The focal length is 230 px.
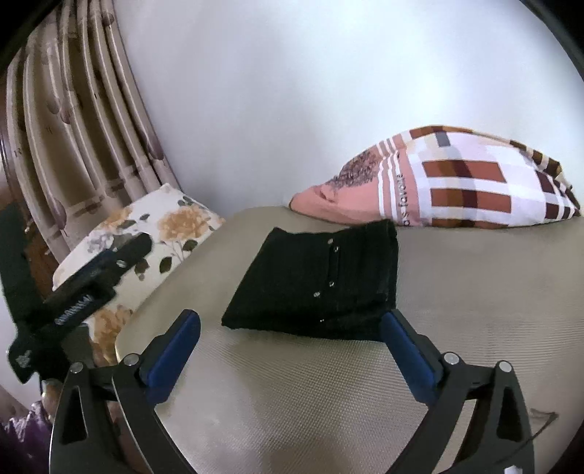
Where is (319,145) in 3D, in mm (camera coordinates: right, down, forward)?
(83, -306, 615)

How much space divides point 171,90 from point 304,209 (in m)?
0.81

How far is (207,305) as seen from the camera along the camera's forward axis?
420mm

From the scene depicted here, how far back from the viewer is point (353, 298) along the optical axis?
270mm

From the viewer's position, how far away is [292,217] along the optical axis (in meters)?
0.61

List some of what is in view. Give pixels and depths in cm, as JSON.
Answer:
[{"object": "folded pants", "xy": [313, 280], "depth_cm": 33.1}]

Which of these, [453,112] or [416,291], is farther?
[453,112]

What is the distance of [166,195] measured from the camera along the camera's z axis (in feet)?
2.51

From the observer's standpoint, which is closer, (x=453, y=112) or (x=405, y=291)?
(x=405, y=291)

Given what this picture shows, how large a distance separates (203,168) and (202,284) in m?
0.65

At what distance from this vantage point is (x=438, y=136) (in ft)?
1.28

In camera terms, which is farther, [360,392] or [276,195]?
[276,195]

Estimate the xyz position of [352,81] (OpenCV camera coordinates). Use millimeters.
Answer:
(156, -426, 444)

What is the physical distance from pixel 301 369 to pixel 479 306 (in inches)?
10.11

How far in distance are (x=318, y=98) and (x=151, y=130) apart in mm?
855

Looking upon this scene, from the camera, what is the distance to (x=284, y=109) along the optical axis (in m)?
0.59

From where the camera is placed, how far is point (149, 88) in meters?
0.73

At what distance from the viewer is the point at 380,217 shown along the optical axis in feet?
1.35
